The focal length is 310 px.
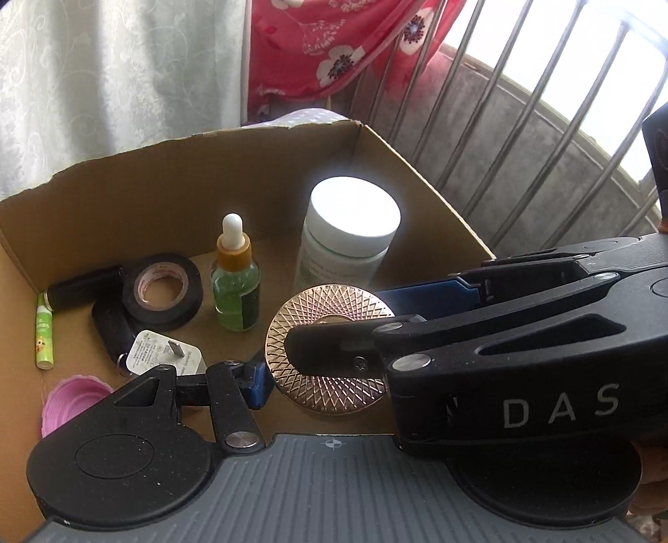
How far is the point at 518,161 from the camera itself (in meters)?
0.827

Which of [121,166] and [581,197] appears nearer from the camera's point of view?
[121,166]

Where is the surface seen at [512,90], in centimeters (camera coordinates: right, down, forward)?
(54.7, -57.3, 73.5)

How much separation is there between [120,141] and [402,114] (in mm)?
1031

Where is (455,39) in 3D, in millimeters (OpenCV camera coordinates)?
(425, -837, 818)

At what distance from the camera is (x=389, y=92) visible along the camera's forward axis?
44.95 inches

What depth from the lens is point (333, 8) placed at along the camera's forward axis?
864 mm

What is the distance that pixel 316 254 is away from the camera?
0.212m

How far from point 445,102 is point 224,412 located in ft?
3.928

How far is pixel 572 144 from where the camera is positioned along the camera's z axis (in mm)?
645

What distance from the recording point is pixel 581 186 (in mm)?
666

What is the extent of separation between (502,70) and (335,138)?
0.875m

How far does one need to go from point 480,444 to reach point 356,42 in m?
1.270

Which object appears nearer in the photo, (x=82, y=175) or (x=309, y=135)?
(x=82, y=175)

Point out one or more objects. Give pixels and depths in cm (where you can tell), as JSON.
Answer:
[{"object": "lattice-pattern lid", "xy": [329, 309]}, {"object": "open cardboard box", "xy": [124, 175], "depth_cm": 18.0}, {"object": "green dropper bottle", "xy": [236, 288], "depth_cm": 20.8}, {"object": "white plug", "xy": [162, 354]}, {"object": "green tube", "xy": [44, 330]}, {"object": "white-capped bottle", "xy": [350, 233], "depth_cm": 18.8}]

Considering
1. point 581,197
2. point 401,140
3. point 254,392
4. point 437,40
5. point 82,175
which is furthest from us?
point 401,140

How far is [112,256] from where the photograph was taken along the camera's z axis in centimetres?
22.3

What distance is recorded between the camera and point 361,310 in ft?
0.445
